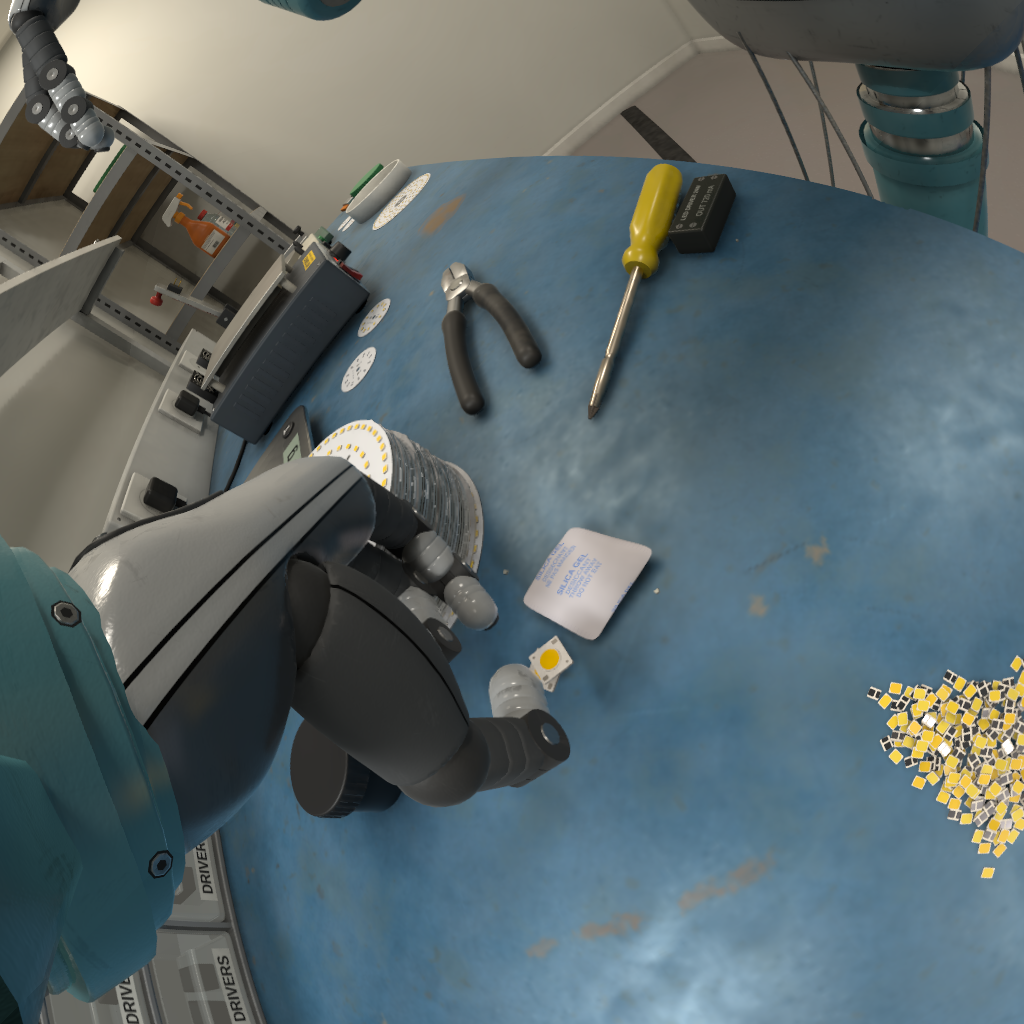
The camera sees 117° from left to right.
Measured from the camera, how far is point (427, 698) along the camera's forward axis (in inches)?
3.42

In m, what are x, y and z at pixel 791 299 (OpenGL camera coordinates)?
(0.117, 0.089, -0.174)

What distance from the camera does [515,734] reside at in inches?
4.45

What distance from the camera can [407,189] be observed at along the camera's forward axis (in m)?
0.67

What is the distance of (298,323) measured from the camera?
0.47m

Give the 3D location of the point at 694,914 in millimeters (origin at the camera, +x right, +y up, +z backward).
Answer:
(54, -120, -108)

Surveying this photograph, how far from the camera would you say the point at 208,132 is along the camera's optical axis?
143.4 cm

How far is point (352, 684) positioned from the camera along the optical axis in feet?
0.26

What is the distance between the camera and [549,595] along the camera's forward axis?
186 millimetres

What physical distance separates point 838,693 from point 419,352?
0.34 metres

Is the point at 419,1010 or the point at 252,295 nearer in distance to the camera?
the point at 419,1010

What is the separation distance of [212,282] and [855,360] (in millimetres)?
1474

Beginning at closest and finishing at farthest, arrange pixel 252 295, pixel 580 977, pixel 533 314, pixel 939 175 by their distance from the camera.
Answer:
1. pixel 580 977
2. pixel 533 314
3. pixel 939 175
4. pixel 252 295

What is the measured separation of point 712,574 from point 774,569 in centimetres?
2.1

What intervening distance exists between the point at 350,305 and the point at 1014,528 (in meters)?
0.55

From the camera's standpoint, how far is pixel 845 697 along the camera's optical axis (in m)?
0.11

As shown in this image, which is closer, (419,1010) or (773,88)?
(419,1010)

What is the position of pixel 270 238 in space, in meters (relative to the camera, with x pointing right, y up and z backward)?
(-0.658, 0.745, -1.117)

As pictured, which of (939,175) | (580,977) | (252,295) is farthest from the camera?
(252,295)

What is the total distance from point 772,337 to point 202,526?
0.655ft

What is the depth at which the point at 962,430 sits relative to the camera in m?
0.11

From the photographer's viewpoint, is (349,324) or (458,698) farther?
(349,324)

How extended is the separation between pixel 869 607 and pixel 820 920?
0.302 feet
